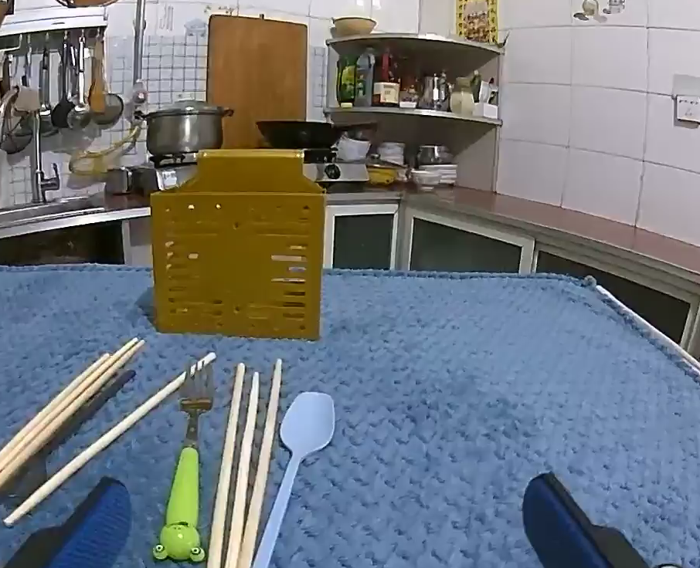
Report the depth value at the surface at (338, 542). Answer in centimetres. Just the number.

20

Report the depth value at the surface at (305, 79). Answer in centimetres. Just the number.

188

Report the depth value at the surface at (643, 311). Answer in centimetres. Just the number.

99

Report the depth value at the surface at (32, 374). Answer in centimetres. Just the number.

32

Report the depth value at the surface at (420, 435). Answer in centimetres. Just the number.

29

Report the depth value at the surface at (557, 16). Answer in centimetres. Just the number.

154

